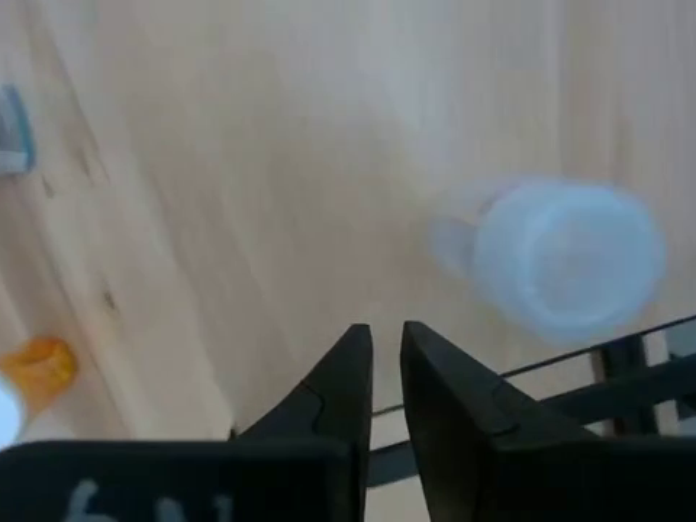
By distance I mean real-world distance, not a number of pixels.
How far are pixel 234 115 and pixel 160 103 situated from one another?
0.071 feet

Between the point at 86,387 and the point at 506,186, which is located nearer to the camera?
the point at 506,186

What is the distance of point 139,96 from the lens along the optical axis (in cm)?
27.4

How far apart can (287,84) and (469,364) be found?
97 millimetres

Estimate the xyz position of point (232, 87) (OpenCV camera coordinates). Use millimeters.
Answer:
(-34, -50, 137)

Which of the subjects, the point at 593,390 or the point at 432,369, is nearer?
the point at 432,369

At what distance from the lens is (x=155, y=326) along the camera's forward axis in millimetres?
302

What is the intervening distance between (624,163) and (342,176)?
0.289 ft

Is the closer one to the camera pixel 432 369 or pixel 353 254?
pixel 432 369

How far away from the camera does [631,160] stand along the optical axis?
14.8 centimetres

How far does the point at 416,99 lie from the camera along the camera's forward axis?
14.1 cm

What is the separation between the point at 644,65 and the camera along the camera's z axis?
0.469ft

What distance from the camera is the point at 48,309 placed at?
295 mm

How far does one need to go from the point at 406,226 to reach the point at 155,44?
90 mm

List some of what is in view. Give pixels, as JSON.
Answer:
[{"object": "clear bluish bottle", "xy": [567, 260]}]

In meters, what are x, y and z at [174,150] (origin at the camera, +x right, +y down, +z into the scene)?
(-0.052, -0.033, 0.140)

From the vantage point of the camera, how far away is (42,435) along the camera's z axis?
0.312m

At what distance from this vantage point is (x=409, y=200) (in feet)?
0.479
